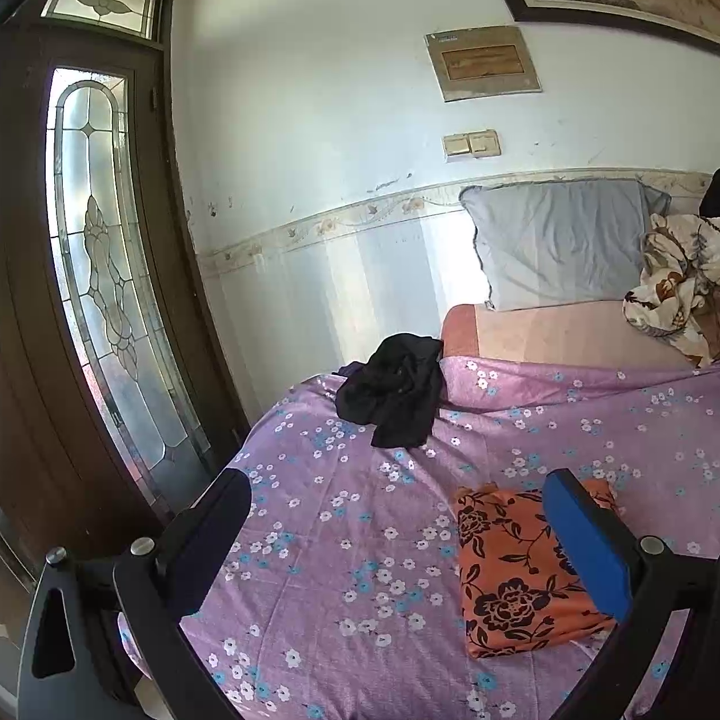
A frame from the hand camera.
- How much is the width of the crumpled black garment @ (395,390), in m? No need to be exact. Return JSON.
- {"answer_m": 0.24}
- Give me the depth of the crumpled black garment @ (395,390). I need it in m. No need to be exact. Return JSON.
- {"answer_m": 0.88}
